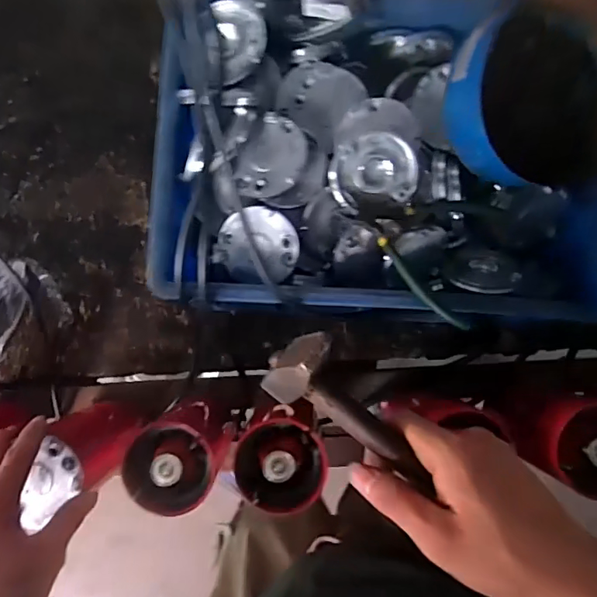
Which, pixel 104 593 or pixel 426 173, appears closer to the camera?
pixel 426 173

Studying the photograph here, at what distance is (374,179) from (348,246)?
0.063 meters

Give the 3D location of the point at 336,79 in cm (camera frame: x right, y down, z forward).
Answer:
(3.4, -20.2, 47.3)

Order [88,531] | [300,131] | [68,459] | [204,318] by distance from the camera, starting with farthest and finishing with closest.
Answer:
[88,531]
[204,318]
[300,131]
[68,459]

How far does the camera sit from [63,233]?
0.587m

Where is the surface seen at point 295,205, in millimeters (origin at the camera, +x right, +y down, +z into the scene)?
(-3, -88, 481)

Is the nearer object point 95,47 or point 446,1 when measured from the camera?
point 446,1

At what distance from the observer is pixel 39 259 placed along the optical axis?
580mm

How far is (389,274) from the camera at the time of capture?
1.530ft

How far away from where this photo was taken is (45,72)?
1.967ft

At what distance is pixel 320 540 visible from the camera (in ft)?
1.617

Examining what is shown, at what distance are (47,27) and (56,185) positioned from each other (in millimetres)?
189

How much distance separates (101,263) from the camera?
23.01 inches

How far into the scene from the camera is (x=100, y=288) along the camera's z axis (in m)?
0.582

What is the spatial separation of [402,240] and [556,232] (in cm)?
16.3

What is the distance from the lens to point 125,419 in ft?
1.737

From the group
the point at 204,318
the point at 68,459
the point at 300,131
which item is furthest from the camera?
the point at 204,318

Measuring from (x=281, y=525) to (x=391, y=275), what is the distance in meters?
0.315

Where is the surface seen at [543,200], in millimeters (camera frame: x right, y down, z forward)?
(239, -95, 505)

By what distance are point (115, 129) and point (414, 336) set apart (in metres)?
0.428

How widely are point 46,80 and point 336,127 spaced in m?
0.375

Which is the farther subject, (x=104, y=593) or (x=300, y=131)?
(x=104, y=593)

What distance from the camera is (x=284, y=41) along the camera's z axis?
0.476 meters
